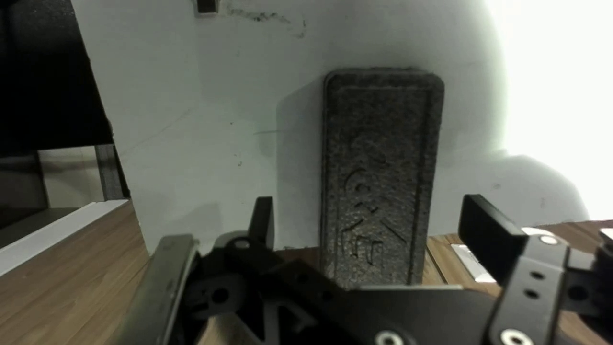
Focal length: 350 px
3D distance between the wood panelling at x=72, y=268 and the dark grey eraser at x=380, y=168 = 0.812 meters
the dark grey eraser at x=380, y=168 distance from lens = 0.172 meters
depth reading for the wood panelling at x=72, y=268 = 0.749 meters
